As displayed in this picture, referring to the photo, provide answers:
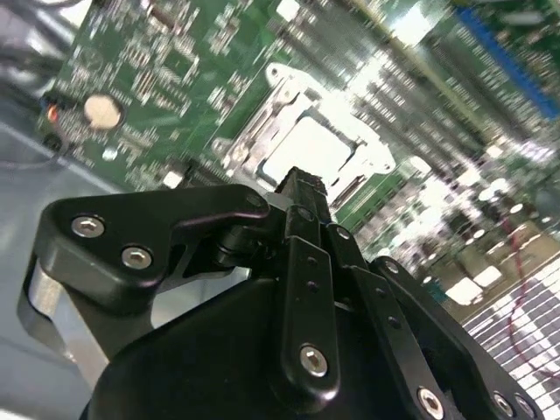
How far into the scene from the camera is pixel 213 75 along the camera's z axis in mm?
199

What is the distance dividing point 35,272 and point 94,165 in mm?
171

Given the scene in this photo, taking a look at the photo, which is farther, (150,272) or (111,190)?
(111,190)

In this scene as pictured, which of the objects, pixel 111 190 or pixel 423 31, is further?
pixel 111 190

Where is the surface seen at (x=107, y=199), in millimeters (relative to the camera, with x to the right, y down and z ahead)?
(-41, -2, 82)

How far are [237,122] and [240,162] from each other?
0.025 metres

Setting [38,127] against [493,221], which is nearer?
[38,127]

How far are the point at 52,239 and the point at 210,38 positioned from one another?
0.158 metres

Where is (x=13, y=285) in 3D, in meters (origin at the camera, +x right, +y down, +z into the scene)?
(-0.111, 0.033, 0.144)

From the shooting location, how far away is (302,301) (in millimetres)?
78

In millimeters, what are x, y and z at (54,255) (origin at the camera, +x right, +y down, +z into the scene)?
(-44, 9, 67)

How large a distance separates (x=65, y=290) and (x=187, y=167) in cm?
15.0

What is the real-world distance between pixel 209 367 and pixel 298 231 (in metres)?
0.058

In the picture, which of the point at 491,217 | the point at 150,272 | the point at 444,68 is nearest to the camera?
the point at 150,272

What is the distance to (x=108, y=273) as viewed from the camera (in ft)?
0.217

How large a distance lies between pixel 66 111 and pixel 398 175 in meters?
0.213

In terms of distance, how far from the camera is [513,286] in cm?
23.6

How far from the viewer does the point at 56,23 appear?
0.197 meters

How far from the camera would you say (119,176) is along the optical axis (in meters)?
0.228

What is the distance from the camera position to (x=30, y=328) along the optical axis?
81 mm

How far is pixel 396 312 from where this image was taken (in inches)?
3.57

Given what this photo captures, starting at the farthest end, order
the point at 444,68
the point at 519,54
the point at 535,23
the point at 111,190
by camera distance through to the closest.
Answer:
the point at 111,190 > the point at 444,68 > the point at 519,54 > the point at 535,23

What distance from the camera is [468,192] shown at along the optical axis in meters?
0.241
